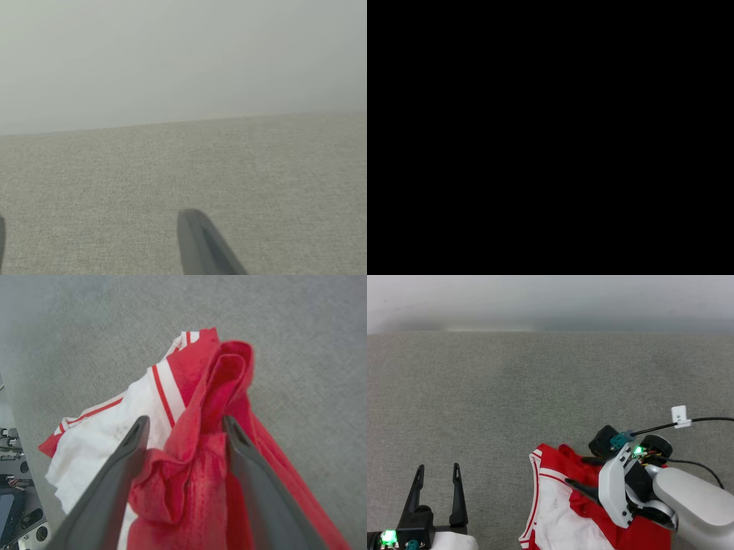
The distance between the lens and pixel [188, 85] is 26.4 in.
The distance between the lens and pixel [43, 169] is 15.1 in.
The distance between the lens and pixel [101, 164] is 15.3 in.
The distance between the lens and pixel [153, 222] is 11.8 in.
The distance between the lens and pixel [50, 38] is 25.1 in.
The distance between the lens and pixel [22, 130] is 27.8 in.
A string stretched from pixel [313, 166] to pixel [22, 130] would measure 19.9 in.
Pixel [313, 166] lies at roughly 14.2 in from the camera.
